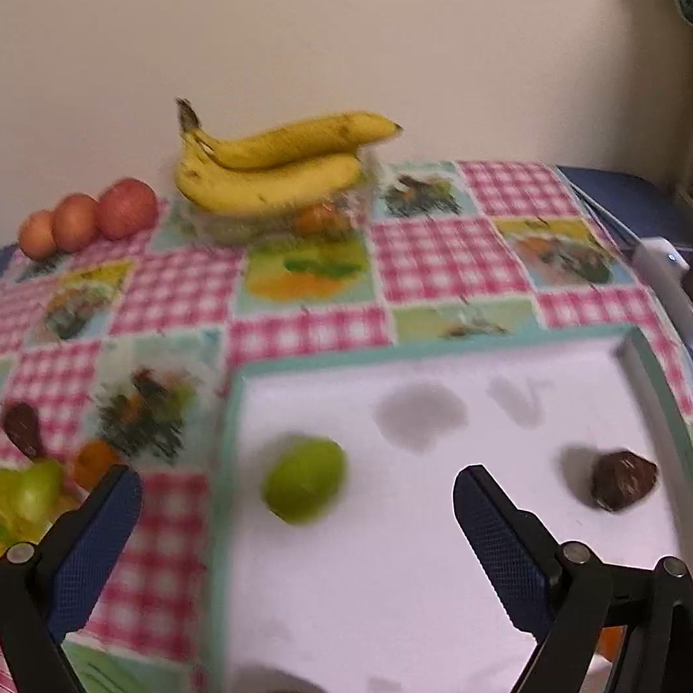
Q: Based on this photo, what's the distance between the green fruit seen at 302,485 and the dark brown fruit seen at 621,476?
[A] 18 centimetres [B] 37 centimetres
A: A
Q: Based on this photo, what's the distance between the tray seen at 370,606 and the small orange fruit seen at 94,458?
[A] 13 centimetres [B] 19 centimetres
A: B
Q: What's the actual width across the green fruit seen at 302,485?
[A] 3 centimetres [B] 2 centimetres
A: A
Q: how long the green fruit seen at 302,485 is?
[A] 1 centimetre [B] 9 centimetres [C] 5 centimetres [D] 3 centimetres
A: C
